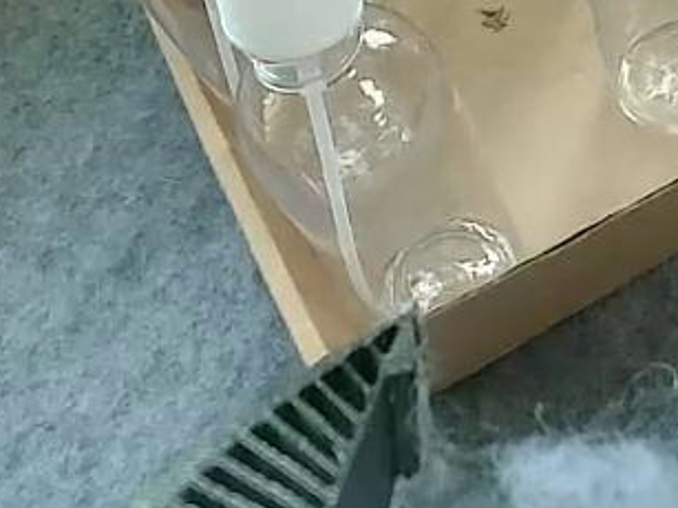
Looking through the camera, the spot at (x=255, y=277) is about 27.4 cm away.
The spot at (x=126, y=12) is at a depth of 34.0 cm.
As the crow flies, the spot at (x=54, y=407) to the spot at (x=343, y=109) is 14.5 cm.
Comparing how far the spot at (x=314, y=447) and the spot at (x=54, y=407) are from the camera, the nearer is the spot at (x=314, y=447).
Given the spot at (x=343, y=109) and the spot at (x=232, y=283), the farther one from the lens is the spot at (x=232, y=283).
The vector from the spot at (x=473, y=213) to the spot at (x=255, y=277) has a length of 6.2 cm.
